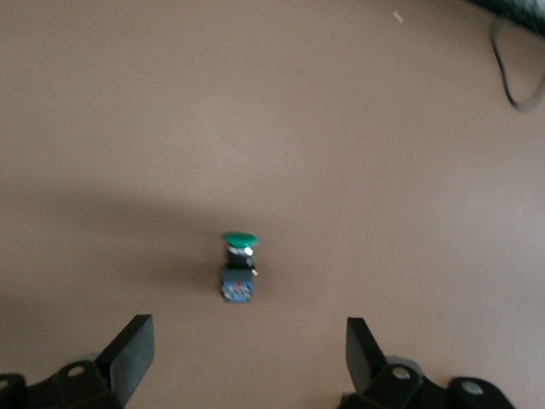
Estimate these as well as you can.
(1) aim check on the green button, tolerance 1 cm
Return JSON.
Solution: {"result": false}
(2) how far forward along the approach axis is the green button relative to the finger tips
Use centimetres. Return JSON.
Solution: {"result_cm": 21.8}
